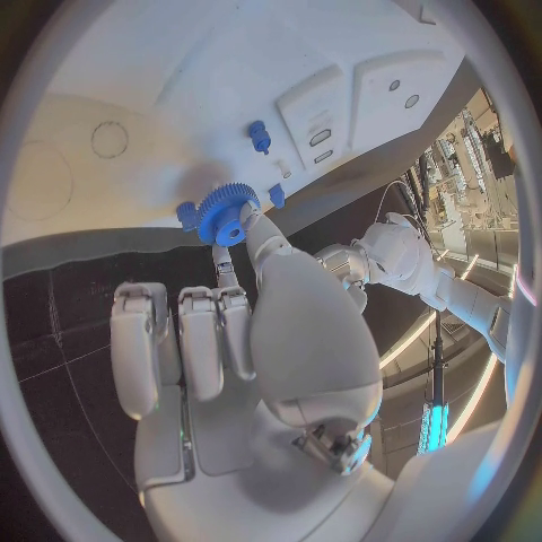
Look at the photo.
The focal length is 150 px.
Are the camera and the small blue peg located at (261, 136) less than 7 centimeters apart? no
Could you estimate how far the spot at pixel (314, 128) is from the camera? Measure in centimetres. 11.2 centimeters
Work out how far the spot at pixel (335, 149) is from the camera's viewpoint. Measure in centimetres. 15.4 centimeters
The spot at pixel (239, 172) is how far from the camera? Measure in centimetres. 14.9 centimeters
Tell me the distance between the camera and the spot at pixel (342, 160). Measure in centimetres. 19.9 centimeters
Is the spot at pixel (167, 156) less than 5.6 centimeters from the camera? no
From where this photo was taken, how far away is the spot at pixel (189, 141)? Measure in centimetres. 8.6 centimeters
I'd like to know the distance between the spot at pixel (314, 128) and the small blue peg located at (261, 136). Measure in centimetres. 5.4 centimeters
